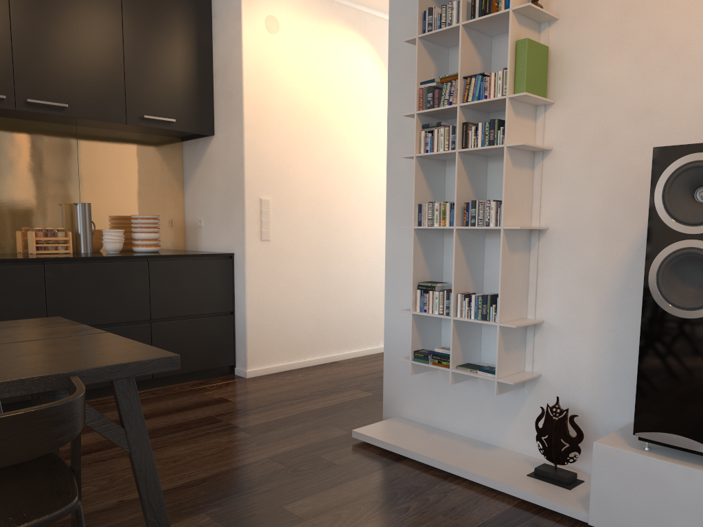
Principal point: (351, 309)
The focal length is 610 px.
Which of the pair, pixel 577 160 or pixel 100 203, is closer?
pixel 577 160

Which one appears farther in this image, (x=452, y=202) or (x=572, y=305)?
(x=452, y=202)

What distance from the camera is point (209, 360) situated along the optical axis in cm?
429

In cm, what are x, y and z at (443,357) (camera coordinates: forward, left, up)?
(276, -42, -22)

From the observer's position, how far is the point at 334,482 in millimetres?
2571

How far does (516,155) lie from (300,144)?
2325 mm

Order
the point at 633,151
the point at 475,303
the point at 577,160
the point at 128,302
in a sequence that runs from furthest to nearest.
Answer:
the point at 128,302 → the point at 475,303 → the point at 577,160 → the point at 633,151

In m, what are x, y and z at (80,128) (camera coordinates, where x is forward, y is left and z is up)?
(4.21, 1.88, 1.25)

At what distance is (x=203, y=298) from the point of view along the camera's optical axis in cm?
421

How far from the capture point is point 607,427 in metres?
2.45

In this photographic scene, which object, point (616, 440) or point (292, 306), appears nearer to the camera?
point (616, 440)

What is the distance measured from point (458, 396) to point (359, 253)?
2.25m

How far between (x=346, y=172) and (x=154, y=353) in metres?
3.24

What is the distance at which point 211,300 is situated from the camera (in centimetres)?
425

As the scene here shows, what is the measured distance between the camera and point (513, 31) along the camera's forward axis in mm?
2383

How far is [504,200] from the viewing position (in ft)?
8.05

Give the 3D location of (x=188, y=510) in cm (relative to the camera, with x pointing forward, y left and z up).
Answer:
(230, 62, -76)

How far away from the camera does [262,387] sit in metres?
4.10

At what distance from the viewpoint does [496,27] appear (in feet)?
8.39

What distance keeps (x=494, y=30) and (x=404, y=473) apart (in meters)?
1.95

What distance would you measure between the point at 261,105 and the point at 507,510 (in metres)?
3.14

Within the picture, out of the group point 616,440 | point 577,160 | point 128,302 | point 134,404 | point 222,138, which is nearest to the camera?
point 134,404

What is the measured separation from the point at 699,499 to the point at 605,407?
59cm
